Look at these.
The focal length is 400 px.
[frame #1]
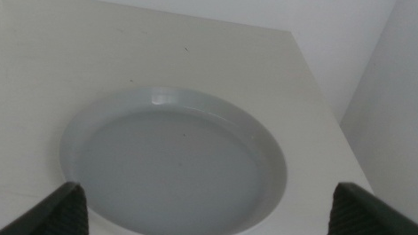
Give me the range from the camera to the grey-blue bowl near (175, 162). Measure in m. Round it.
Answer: Approximately 0.34 m.
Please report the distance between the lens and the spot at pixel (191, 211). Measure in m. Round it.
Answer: Somewhere near 0.30 m.
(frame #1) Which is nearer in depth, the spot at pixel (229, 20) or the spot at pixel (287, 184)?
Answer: That's the spot at pixel (287, 184).
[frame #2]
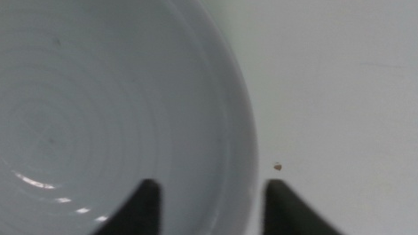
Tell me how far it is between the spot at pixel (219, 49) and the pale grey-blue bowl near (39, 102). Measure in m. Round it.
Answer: approx 0.08 m
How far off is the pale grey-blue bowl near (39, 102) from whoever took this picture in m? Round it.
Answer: I'd estimate 0.17 m.
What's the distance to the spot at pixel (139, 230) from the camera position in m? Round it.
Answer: 0.09 m.
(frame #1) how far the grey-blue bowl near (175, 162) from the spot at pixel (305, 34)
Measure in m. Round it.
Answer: I get 0.40 m.
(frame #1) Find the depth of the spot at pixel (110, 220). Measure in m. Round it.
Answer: The depth is 0.28 m.
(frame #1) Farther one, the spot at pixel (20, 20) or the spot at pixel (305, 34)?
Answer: The spot at pixel (305, 34) is further.
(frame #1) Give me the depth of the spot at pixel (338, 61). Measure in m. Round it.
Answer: The spot at pixel (338, 61) sits about 0.69 m away.
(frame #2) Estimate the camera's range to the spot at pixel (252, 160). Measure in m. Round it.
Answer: Looks like 0.17 m.
